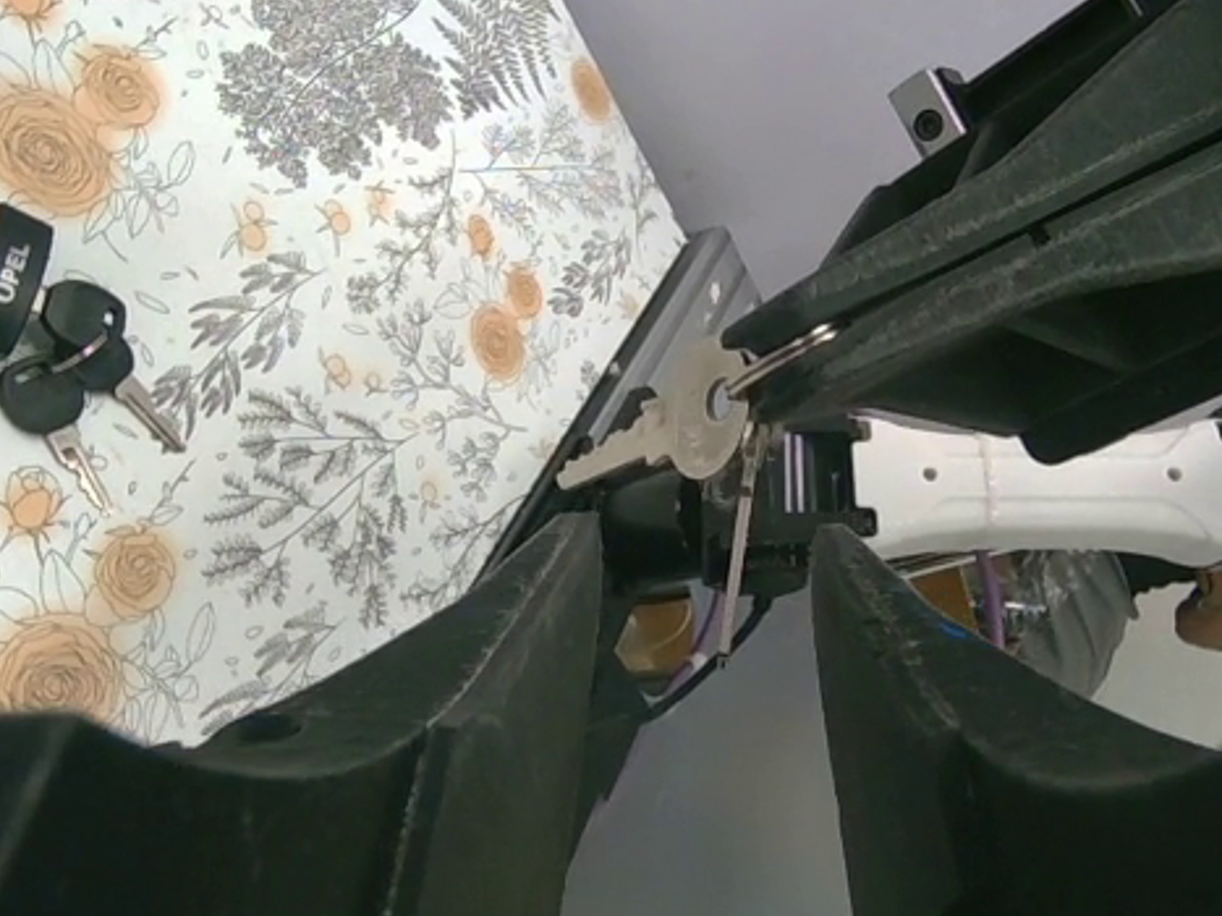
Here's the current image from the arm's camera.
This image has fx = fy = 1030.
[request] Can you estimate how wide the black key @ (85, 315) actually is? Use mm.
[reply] 22 millimeters
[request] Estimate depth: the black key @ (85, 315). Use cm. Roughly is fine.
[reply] 32 centimeters
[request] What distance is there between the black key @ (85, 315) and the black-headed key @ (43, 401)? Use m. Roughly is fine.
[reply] 0.03 meters
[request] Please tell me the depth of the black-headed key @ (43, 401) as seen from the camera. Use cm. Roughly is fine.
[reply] 31 centimeters
